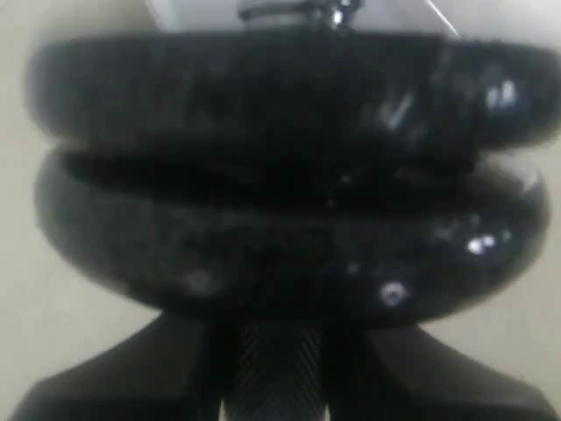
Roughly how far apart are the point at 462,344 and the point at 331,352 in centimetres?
19.0

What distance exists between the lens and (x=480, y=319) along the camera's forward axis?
0.840 ft

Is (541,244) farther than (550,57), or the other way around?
(550,57)

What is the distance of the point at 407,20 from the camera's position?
14.41 inches

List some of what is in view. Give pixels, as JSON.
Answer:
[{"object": "dumbbell bar", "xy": [273, 378]}, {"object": "black plate", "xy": [289, 88]}]

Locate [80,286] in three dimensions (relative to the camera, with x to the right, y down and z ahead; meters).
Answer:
(-0.127, 0.061, 0.278)

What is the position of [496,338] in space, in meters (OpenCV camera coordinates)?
(0.125, 0.085, 0.251)

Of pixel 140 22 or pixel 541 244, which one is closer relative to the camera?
pixel 541 244

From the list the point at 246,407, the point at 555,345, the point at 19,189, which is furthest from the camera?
the point at 19,189

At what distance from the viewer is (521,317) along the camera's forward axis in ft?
0.836

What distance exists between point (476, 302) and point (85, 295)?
9.48 inches

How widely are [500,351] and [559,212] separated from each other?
10.2 cm

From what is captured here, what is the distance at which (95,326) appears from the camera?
0.266m

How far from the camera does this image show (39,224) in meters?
0.298

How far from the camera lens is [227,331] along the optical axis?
9.5 cm

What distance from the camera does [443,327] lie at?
256 mm

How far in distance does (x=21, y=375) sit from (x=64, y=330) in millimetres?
33

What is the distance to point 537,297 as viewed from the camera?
259 millimetres
